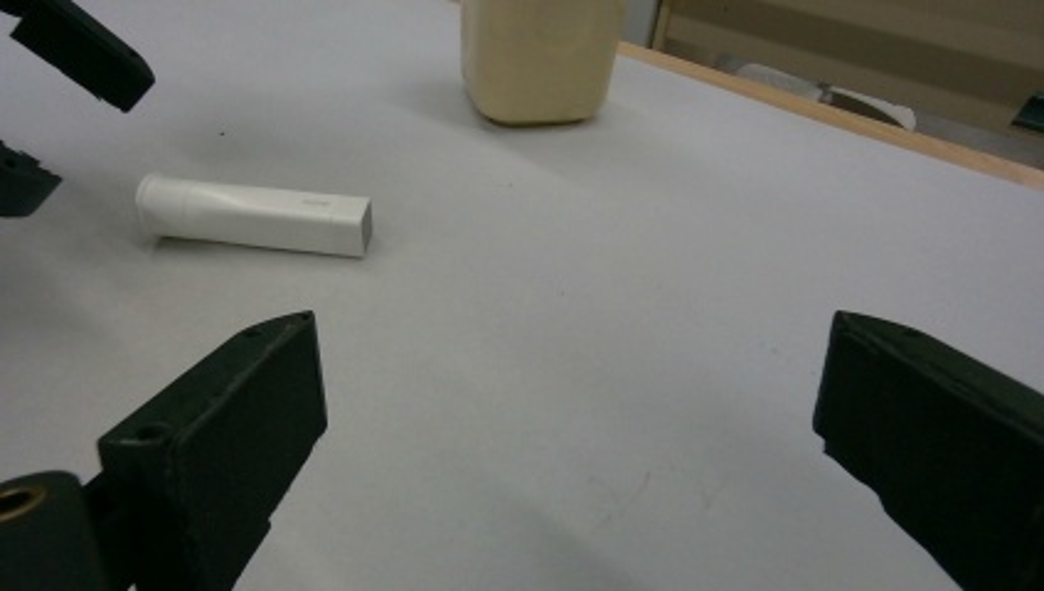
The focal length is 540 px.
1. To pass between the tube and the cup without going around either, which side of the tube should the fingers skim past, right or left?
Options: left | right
right
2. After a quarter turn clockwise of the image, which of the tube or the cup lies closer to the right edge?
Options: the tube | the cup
the cup
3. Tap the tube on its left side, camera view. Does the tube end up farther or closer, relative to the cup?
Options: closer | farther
closer
